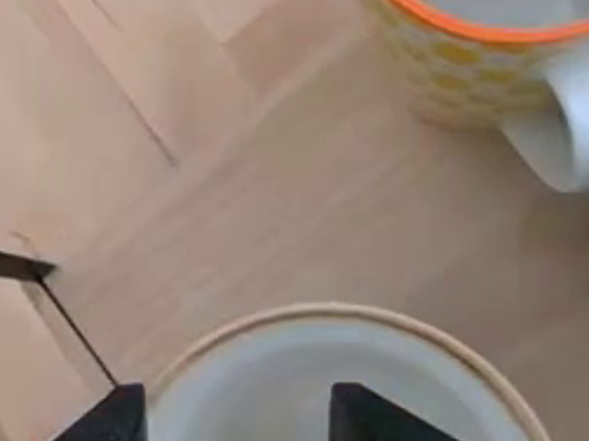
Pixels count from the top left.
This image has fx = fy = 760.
Not the pixel distance, the real one: how far is the spot at pixel (472, 430) from the spot at pixel (210, 270)? A rough figure will do. It's about 6 in.
Give the depth of the spot at pixel (458, 381) relative to the camera. A rough figure will do. About 6 in from the camera.
So which is further, the spot at pixel (235, 10) or the spot at pixel (472, 430)? Looks like the spot at pixel (235, 10).
How do the spot at pixel (585, 31) and the spot at pixel (533, 130) compare, which is closer to the camera? Pretty sure it's the spot at pixel (585, 31).
